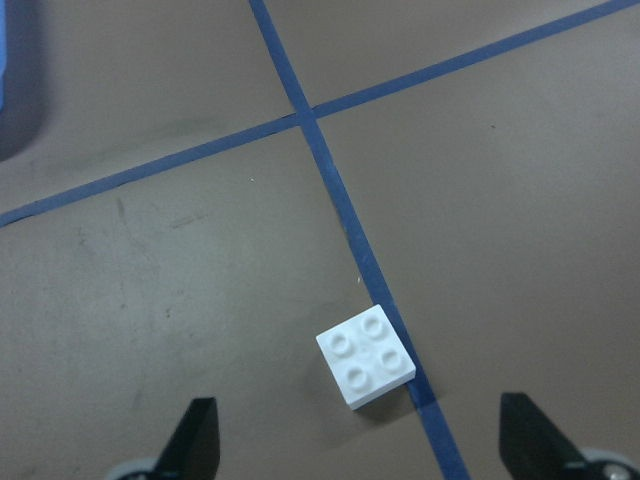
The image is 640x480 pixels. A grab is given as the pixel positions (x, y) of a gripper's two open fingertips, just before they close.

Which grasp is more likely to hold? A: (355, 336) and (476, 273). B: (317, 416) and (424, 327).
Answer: B

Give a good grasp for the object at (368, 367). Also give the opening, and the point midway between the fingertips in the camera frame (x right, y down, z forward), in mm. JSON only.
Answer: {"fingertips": [[312, 388], [419, 332]], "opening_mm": 54, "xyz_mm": [18, 55, 206]}

